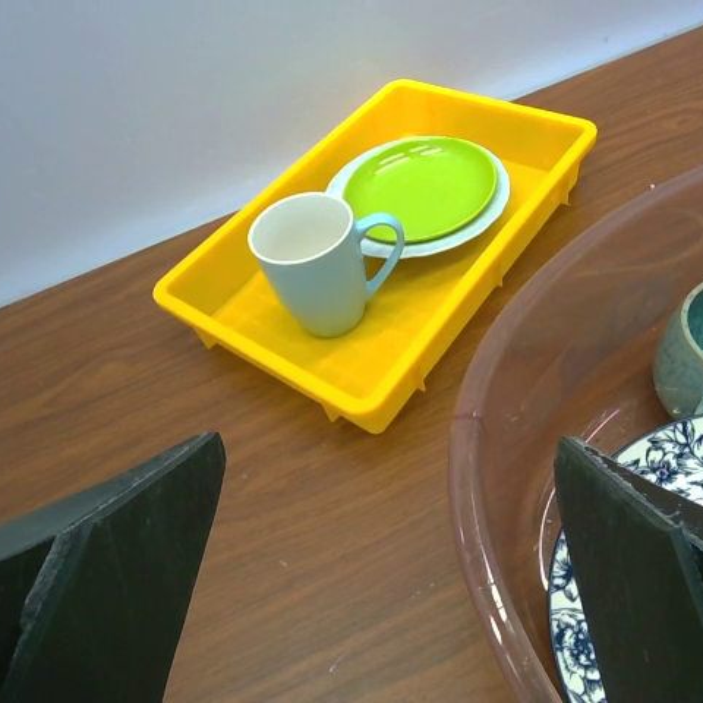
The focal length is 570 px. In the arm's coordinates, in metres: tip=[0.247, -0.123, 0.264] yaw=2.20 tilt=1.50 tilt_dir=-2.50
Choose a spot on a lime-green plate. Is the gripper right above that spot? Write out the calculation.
Lime-green plate: at (432, 182)
Where the gripper would land: (467, 648)
Offset right in the picture ≈ -0.006 m
Offset up in the picture ≈ 0.401 m
Picture right, in the arm's axes = (cos(yaw), sin(yaw)) = (cos(2.20), sin(2.20)) = (-0.589, 0.808)
Picture up, in the arm's axes = (-sin(yaw), cos(yaw)) = (-0.808, -0.589)
Move = offset right × picture right + offset up × picture up = -0.006 × (-0.589, 0.808) + 0.401 × (-0.808, -0.589) = (-0.320, -0.241) m
Target = tip + move = (0.247, -0.123) + (-0.320, -0.241) = (-0.073, -0.364) m
Distance to move = √((-0.320)² + (-0.241)²) = 0.401 m
Lined up (within 0.02 m)? 0.401 ≥ 0.02, so no
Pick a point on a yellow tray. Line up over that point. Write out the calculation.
Yellow tray: at (361, 374)
Where the gripper would land: (467, 648)
Offset right in the picture ≈ -0.076 m
Offset up in the picture ≈ 0.210 m
Picture right, in the arm's axes = (cos(yaw), sin(yaw)) = (cos(2.20), sin(2.20)) = (-0.589, 0.808)
Picture up, in the arm's axes = (-sin(yaw), cos(yaw)) = (-0.808, -0.589)
Move = offset right × picture right + offset up × picture up = -0.076 × (-0.589, 0.808) + 0.210 × (-0.808, -0.589) = (-0.125, -0.185) m
Target = tip + move = (0.247, -0.123) + (-0.125, -0.185) = (0.122, -0.308) m
Distance to move = √((-0.125)² + (-0.185)²) = 0.223 m
Lined up to begin with (within 0.02 m)? 0.223 ≥ 0.02, so no
